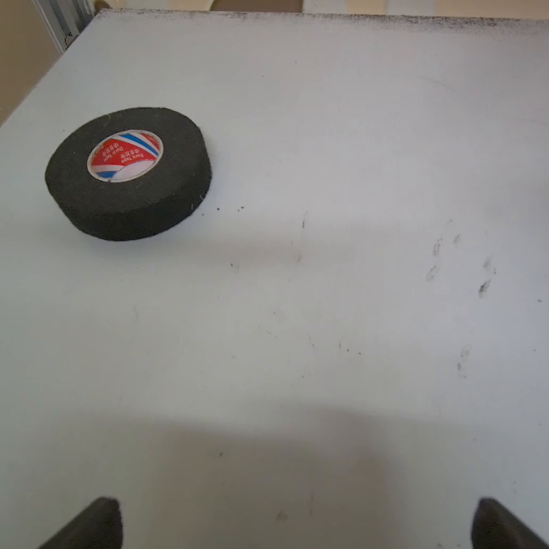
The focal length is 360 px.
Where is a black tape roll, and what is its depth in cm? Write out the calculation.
Location: (126, 177)
Edges: (54, 198), (206, 151)
Size in pixels = sqrt((206 - 54)^2 + (198 - 151)^2) = 159 px
True size: about 8.5 cm
Depth = focal length * true size / size in pixels = 360 * 8.5 / 159 = 19.2 cm
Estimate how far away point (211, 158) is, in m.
0.229
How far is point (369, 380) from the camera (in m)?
0.152
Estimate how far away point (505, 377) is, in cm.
15.0
